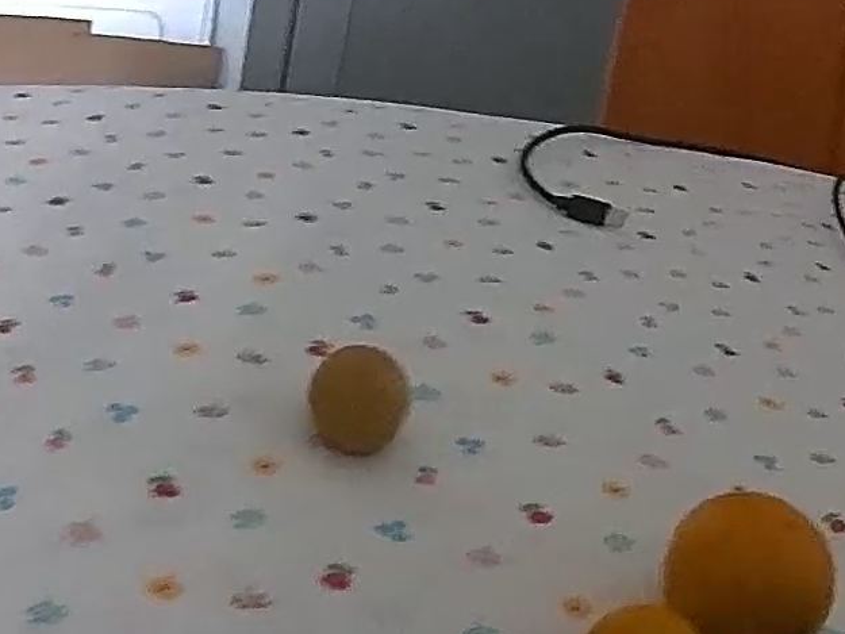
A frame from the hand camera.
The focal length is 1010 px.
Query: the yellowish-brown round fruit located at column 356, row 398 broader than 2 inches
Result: no
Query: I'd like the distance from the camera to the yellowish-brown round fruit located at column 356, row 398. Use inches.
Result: ~9.3 inches
